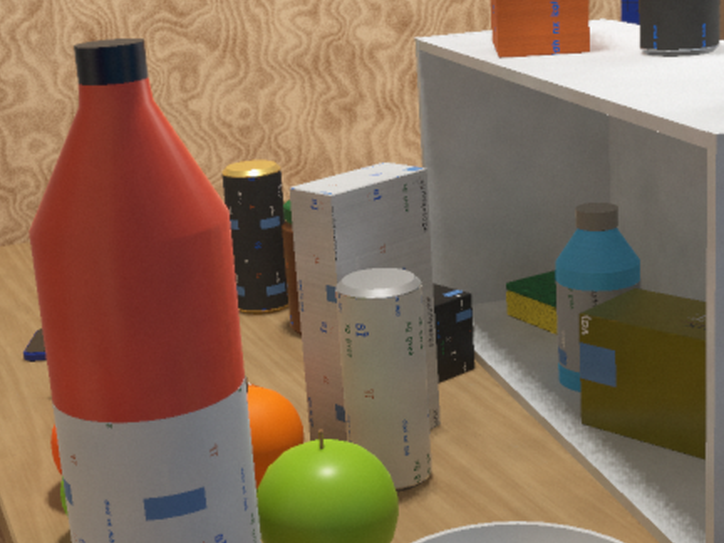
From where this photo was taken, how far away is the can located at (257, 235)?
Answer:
Relative to the camera, the can located at (257, 235) sits at a depth of 114.6 cm.
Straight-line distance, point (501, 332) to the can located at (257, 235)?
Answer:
The distance of point (501, 332) from the can located at (257, 235) is about 24.0 cm.
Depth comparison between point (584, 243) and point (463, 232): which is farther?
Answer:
Out of point (584, 243) and point (463, 232), the one further from the camera is point (463, 232).
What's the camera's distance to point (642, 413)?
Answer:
From the look of it, point (642, 413) is 83.5 cm from the camera.
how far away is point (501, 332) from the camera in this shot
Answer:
From the lens, point (501, 332) is about 105.9 cm away.
